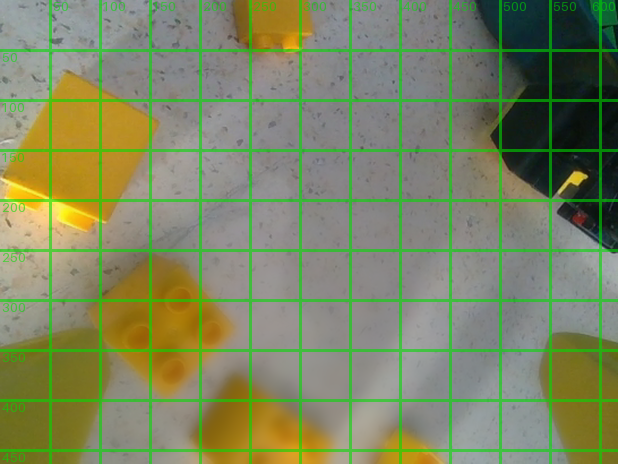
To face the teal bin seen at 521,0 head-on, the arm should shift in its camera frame up.
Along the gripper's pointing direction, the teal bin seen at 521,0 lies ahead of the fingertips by 8.6 inches.
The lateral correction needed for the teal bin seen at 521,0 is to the right.
